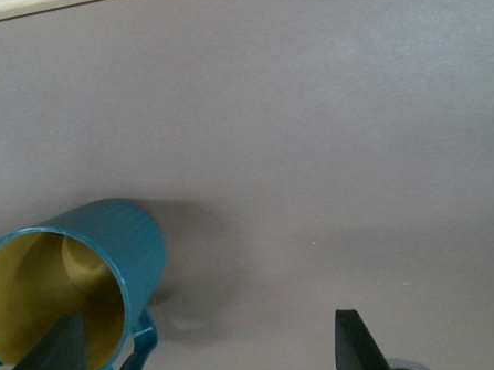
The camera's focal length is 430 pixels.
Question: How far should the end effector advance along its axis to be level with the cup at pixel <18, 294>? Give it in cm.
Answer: In the pointing direction, the distance still to close between the jaws and the cup at pixel <18, 294> is 7.7 centimeters.

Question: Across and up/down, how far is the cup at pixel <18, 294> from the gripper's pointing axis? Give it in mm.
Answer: The alignment correction needed for the cup at pixel <18, 294> in the gripper's own frame is 114 millimeters to the left and 24 millimeters down.

